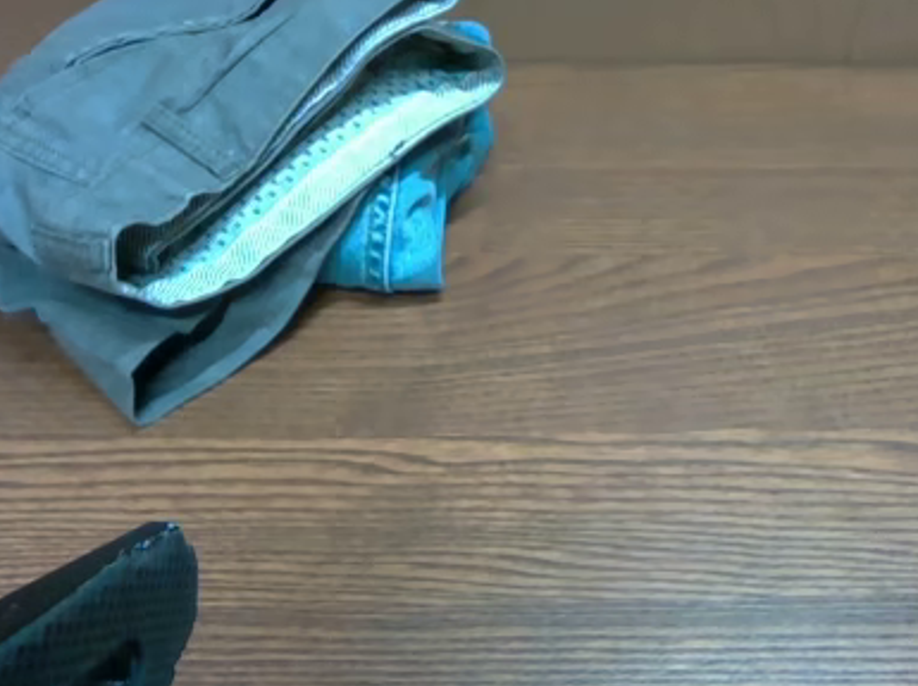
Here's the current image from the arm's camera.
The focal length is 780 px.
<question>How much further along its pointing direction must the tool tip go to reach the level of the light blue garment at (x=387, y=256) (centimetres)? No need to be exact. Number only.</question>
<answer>26</answer>
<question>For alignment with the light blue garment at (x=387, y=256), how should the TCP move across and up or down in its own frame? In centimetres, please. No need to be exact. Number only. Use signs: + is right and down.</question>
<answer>[-8, 7]</answer>
